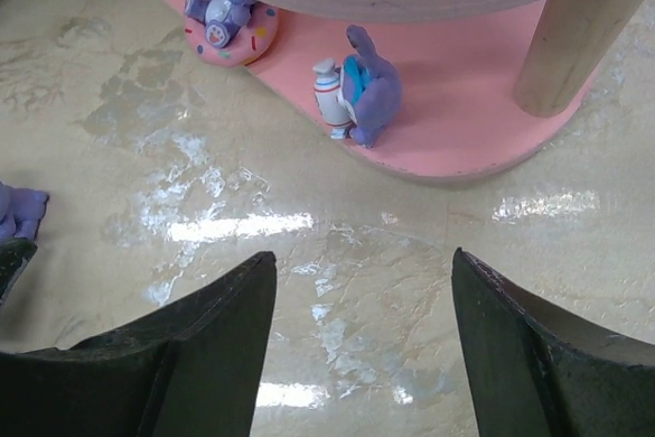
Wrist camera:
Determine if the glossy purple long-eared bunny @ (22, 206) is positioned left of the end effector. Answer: Yes.
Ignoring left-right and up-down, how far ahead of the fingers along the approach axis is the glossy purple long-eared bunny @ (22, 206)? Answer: 11.1 cm more.
